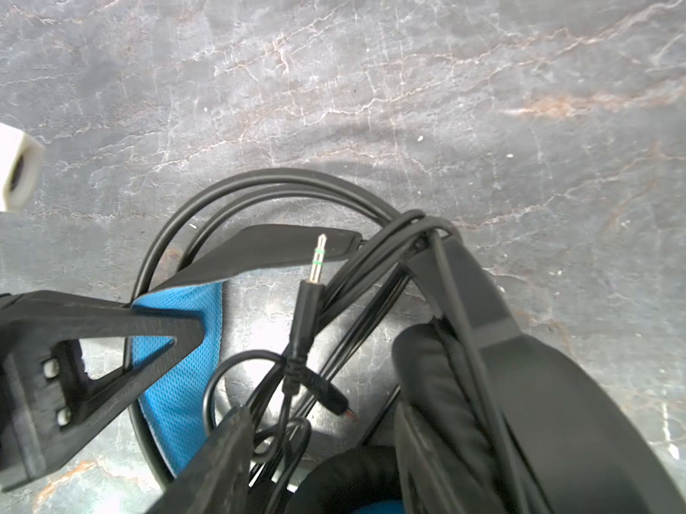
Operator: nearer the camera? the spot at (61,398) or the spot at (88,207)
Robot: the spot at (61,398)
Operator: The spot at (61,398) from the spot at (118,174), distance?
Robot: about 14.0 centimetres
Operator: What's the z-distance of the spot at (389,185) from the camera?
Robot: about 16.7 centimetres
Operator: For this image, determine the depth of the spot at (118,174).
Robot: about 19.1 centimetres
Operator: How much distance separates the camera from the spot at (272,24)?
Robot: about 17.5 centimetres
Operator: Distance of the spot at (200,318) from the lens?
Robot: about 16.2 centimetres
